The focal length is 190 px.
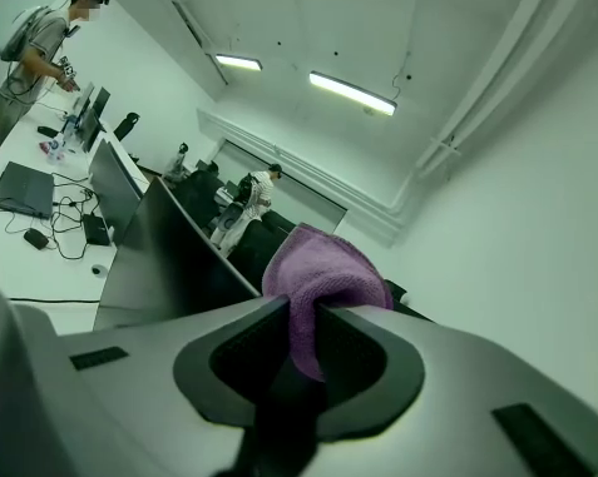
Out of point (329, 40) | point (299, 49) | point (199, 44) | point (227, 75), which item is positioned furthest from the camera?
point (227, 75)

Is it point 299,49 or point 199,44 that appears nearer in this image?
point 299,49

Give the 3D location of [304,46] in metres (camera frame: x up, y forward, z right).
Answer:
(2.856, 1.981, 0.063)

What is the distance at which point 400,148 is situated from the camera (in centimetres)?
295.3

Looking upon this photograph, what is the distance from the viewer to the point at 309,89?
2.904m

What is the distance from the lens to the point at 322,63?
2142 mm

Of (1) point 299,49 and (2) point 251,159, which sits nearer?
(1) point 299,49

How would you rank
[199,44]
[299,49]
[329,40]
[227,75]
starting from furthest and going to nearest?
[227,75] → [199,44] → [299,49] → [329,40]

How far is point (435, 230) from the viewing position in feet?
6.225

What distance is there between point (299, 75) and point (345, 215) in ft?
9.128

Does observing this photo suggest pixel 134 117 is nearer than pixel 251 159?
Yes

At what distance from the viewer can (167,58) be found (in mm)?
2415

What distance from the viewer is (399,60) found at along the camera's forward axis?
145.9 centimetres

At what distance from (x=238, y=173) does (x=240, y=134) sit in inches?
35.15

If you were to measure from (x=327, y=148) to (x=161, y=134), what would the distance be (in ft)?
12.906

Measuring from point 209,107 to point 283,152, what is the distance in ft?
10.198

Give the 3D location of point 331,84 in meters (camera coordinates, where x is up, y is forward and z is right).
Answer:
(1.858, 1.821, 0.398)

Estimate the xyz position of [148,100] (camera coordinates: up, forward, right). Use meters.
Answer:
(2.785, 2.751, -3.281)

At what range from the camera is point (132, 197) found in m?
0.579

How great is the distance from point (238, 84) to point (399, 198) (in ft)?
16.303

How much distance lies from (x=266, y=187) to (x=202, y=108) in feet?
11.869

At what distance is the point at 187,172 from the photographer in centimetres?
370.5

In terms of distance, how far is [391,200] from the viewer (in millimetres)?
3080
